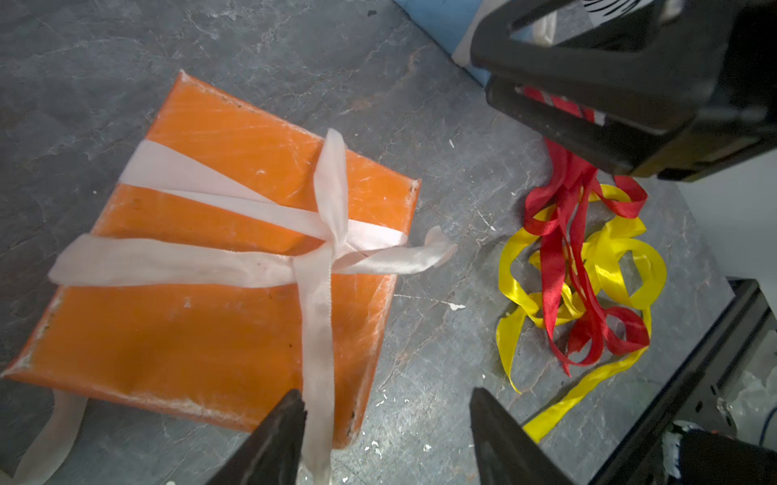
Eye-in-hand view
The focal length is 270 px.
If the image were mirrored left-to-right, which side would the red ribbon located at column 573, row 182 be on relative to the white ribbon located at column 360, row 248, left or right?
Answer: Left
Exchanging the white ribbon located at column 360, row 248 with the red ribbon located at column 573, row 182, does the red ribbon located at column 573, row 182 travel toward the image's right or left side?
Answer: Left
